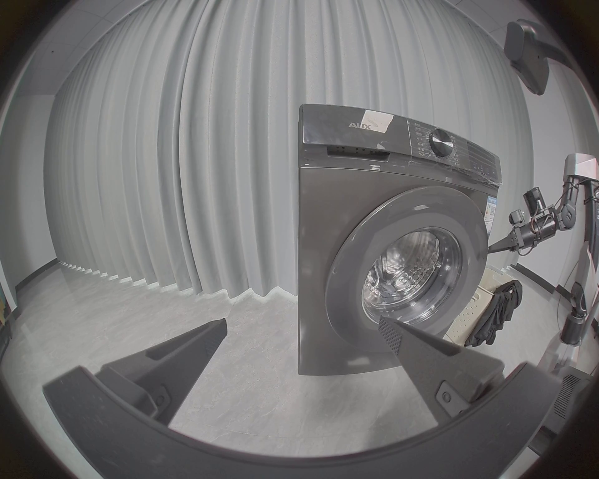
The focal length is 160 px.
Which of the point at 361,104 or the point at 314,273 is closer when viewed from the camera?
the point at 314,273

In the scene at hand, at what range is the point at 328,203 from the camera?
302 millimetres

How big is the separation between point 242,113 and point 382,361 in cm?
124.3

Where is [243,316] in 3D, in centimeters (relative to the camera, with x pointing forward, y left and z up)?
(82.8, 31.2, -43.1)

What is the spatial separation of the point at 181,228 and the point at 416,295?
44.68 inches

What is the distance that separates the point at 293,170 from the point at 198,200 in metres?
0.541

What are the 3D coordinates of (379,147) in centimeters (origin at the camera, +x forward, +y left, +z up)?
(25.3, -14.6, 16.7)

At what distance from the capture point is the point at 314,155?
0.272 metres

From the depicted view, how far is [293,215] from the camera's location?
827mm

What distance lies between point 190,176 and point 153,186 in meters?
0.290

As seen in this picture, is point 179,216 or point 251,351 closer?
point 251,351

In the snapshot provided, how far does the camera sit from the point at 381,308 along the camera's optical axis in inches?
17.80

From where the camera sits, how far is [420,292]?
0.450 m

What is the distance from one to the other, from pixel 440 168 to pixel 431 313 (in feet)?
1.306

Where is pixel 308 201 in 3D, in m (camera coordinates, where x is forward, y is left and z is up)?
(0.303, -0.018, 0.071)

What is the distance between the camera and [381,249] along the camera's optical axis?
30.9 cm

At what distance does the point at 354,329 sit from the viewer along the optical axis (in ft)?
1.224

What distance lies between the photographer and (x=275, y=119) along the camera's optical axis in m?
0.686

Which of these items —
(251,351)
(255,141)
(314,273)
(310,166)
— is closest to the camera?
(310,166)

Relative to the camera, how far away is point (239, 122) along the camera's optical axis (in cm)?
66.6

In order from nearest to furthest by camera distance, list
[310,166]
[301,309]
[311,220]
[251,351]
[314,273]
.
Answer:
[310,166], [311,220], [314,273], [301,309], [251,351]

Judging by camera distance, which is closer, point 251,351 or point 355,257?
point 355,257

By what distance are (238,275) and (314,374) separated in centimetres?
69.5
